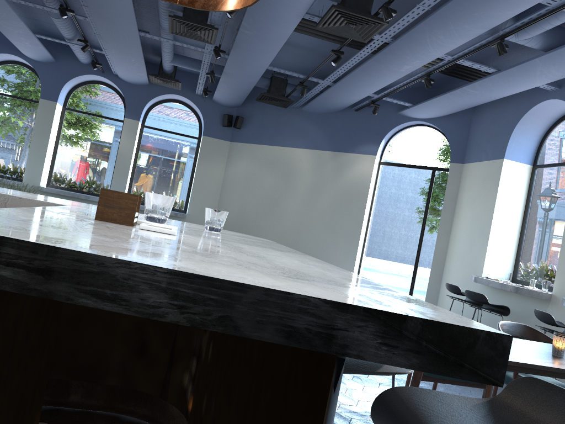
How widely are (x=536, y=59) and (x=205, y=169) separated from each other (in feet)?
21.9

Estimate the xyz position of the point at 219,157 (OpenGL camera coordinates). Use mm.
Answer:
(-1335, 1149, -10343)

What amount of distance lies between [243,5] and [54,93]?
8.49 m

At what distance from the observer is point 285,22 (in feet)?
17.9

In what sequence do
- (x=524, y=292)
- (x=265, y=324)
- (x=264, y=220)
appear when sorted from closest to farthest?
(x=265, y=324), (x=524, y=292), (x=264, y=220)

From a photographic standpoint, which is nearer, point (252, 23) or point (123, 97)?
point (252, 23)

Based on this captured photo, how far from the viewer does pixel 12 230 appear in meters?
0.83

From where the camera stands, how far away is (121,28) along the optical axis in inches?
263

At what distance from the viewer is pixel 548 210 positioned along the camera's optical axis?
653 centimetres

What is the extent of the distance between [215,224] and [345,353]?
152cm

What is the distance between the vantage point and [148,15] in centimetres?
743

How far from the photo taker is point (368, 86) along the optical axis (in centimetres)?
708

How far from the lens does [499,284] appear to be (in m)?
5.99

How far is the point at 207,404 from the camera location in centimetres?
193

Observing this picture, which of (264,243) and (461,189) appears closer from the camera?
(264,243)

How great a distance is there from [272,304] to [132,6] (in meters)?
5.92

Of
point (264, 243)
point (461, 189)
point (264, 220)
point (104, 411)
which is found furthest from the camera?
point (264, 220)

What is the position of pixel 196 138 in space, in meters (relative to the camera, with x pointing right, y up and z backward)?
(-1.88, 1.61, -10.70)

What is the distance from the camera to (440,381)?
321cm

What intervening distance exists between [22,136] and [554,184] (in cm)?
963

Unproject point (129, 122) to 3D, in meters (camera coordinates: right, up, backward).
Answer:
(-3.10, 1.82, -9.93)

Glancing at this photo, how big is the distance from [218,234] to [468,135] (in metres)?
6.69
